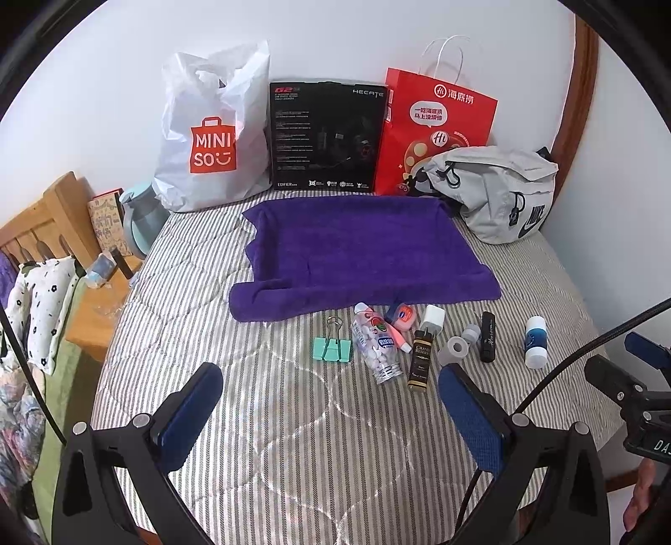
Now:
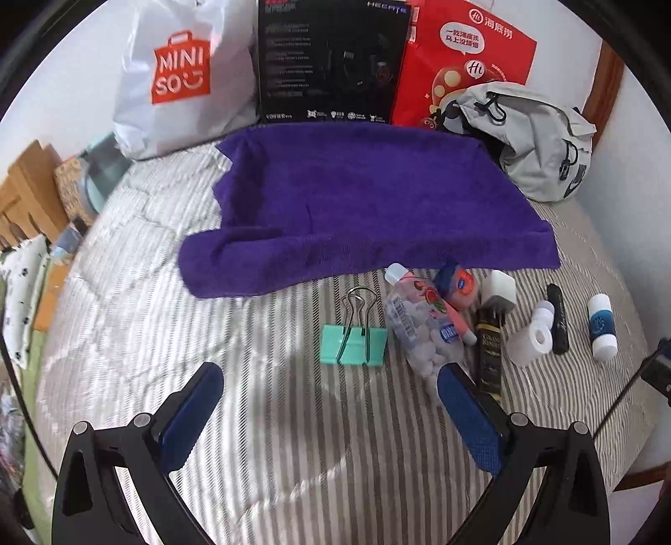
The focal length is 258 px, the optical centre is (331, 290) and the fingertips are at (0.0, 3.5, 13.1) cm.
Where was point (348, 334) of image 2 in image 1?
[328, 342]
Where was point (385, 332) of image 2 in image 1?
[350, 342]
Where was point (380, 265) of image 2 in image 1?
[351, 304]
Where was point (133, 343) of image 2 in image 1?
[193, 348]
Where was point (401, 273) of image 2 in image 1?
[363, 308]
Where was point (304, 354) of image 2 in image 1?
[304, 354]
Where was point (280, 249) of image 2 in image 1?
[291, 295]
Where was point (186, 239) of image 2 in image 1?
[232, 286]
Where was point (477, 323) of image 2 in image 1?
[414, 339]
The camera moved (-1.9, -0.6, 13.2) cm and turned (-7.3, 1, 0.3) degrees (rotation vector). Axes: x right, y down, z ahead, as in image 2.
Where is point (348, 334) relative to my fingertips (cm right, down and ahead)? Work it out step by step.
Match in image 1: (328, 342)
Lens distortion: small
With the camera's turn undone = (328, 342) rotated by (7.3, -1, -0.3) degrees = (324, 309)
Shift in y = 309 − 334 = -25 px
Pixels from centre = 309 − 290 = 19 px
Depth = (focal length × move down − pixels from centre × move ahead) ÷ shift = (258 × (-0.6) − 19 × 13.2) ÷ (-25) = (-154.8 − 250.8) ÷ (-25) = -405.6 ÷ (-25) = 16.2 cm
Right of the camera = (x − centre x) × depth ÷ focal length = (348 − 331) × 16.2 ÷ 258 = 1.1 cm
Down from the camera = (y − centre y) × depth ÷ focal length = (334 − 290) × 16.2 ÷ 258 = 2.8 cm
Offset = (right, down, depth) − fingertips = (1.1, 2.8, 16.2) − (0.0, 3.5, 13.1) = (1.1, -0.7, 3.1) cm
Would closing now pinch that exact spot? no
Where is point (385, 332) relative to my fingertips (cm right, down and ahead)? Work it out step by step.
Match in image 1: (350, 342)
Lens distortion: small
With the camera's turn undone = (350, 342) rotated by (7.3, -1, -0.3) degrees = (345, 308)
Shift in x = 345 − 385 = -40 px
Pixels from centre = 345 − 331 = 14 px
Depth = (focal length × move right − pixels from centre × move ahead) ÷ shift = (258 × (-1.9) − 14 × 13.2) ÷ (-40) = (-490.2 − 184.8) ÷ (-40) = -675 ÷ (-40) = 16.9 cm
Right of the camera = (x − centre x) × depth ÷ focal length = (385 − 331) × 16.9 ÷ 258 = 3.5 cm
Down from the camera = (y − centre y) × depth ÷ focal length = (332 − 290) × 16.9 ÷ 258 = 2.8 cm
Offset = (right, down, depth) − fingertips = (3.5, 2.8, 16.9) − (0.0, 3.5, 13.1) = (3.5, -0.7, 3.8) cm
Would closing now pinch that exact spot? no
